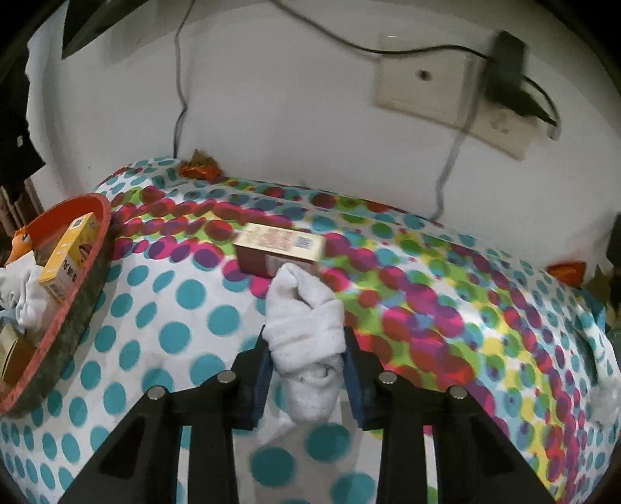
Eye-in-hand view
> Which is closer to where the photo was taken from, point 433,308 or point 418,390?
point 418,390
> I need to know: is the rolled white sock near 305,330 over 9 in from the camera? (Y/N)
N
> Tell me which of point 304,254 and point 455,165 is more distant from the lens.
point 455,165
